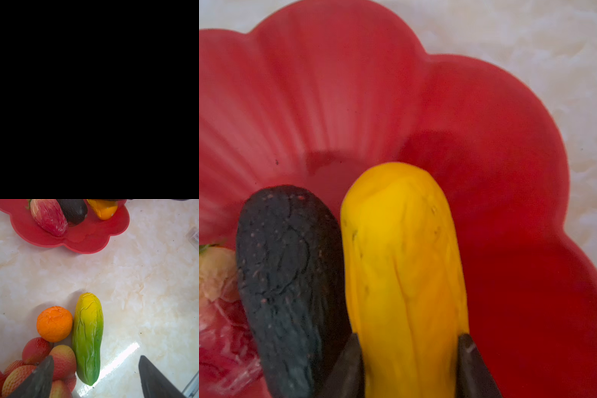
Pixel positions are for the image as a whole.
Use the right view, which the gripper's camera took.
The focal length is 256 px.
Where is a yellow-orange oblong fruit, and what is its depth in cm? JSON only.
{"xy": [400, 260], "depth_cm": 7.7}
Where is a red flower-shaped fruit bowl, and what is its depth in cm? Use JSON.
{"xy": [322, 94], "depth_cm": 13.2}
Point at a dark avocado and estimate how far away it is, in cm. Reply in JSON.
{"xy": [285, 284], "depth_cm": 9.5}
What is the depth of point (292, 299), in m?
0.094
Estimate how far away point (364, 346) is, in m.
0.079
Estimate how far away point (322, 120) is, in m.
0.140
